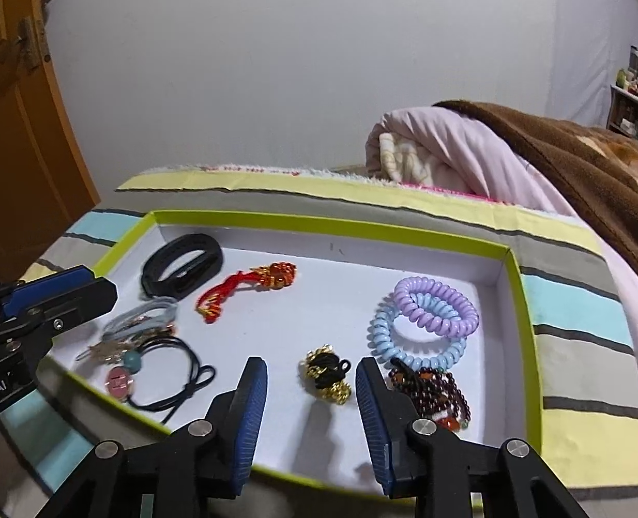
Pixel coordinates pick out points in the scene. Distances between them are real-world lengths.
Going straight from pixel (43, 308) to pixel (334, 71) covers 47.0 inches.
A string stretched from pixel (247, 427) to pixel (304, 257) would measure 6.1 inches.
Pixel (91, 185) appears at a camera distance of 31.2 inches.
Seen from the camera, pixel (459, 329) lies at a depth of 6.0 inches.
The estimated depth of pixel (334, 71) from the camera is 40.8 inches.
